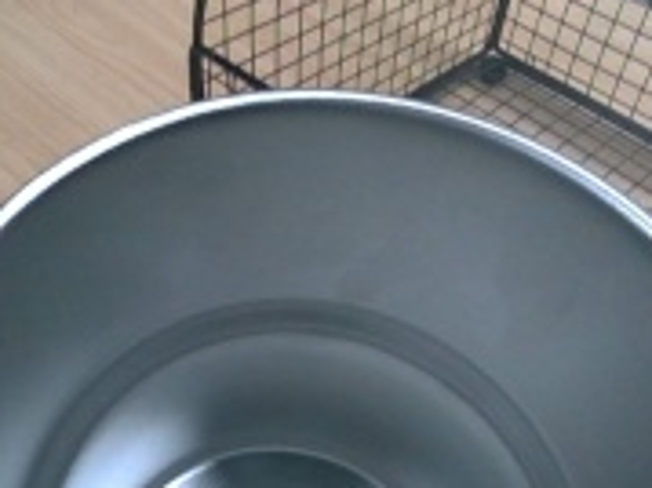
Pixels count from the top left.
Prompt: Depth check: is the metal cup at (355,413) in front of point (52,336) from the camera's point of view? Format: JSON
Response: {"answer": false}

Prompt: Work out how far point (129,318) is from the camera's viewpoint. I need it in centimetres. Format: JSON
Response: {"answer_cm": 8.5}

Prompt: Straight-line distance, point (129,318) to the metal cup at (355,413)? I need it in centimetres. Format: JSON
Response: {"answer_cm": 3.2}

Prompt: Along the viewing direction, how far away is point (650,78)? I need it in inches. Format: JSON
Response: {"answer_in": 17.8}

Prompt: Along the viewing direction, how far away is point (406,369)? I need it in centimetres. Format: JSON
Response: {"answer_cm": 9.7}

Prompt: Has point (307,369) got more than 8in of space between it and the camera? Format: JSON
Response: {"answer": false}

